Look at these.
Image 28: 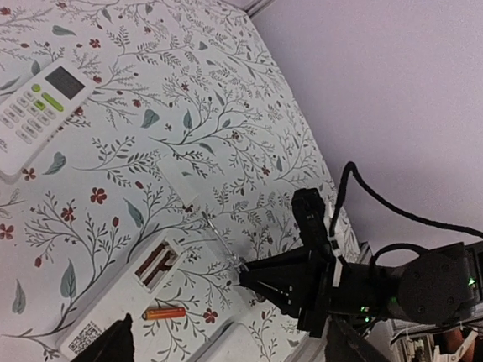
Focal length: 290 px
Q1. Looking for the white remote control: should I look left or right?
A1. left

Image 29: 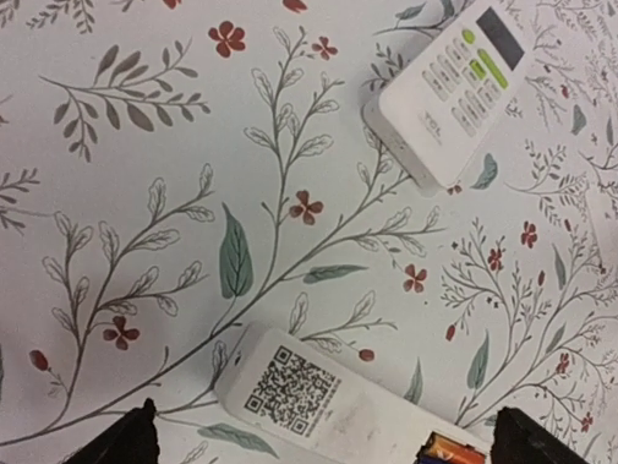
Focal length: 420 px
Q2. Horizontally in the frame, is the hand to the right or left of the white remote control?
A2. left

